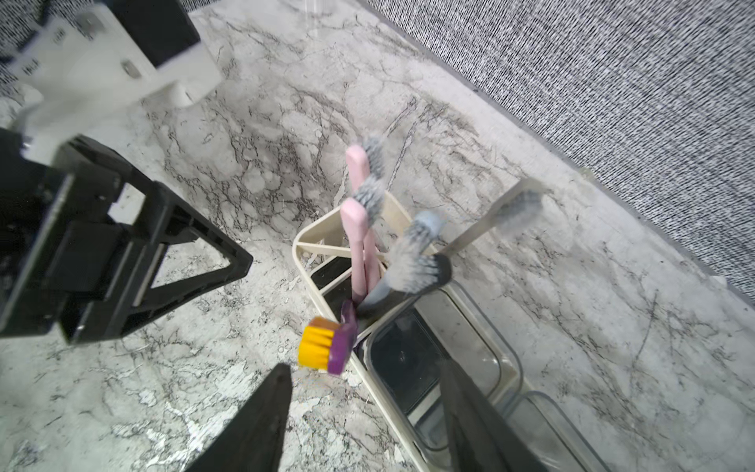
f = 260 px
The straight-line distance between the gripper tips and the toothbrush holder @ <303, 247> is 9.7 cm.
